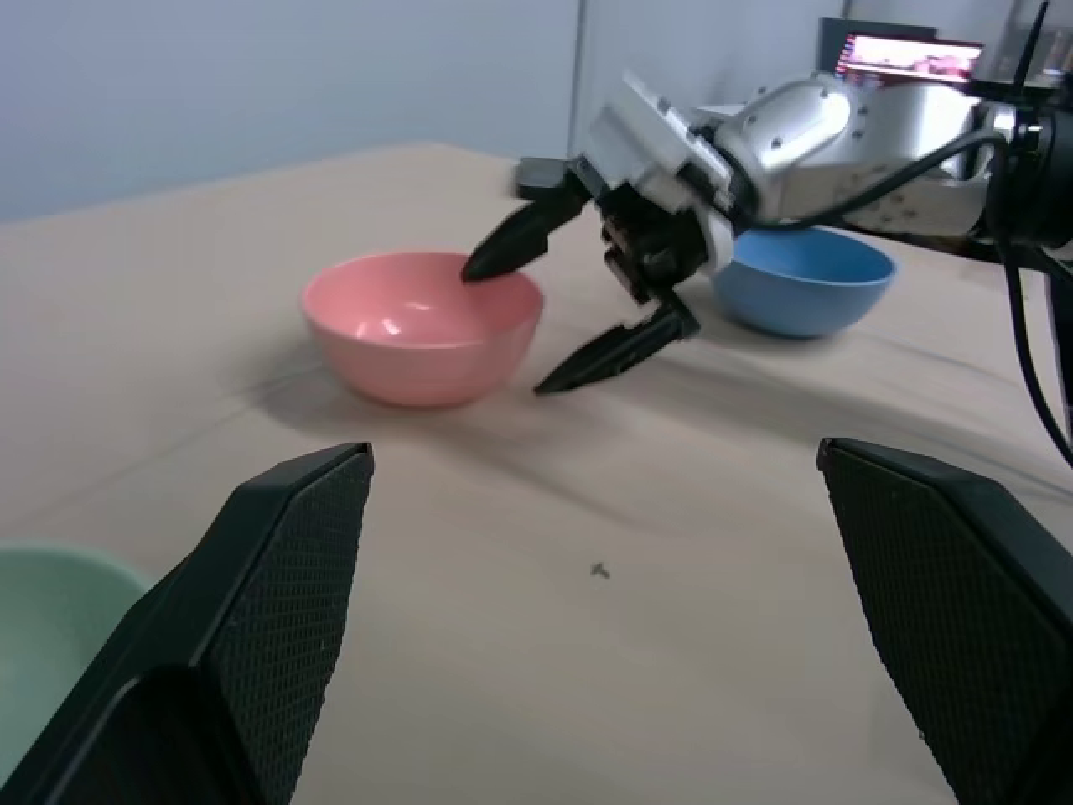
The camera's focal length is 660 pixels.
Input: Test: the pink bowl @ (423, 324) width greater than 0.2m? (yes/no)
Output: no
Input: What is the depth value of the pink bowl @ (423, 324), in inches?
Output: 15.9
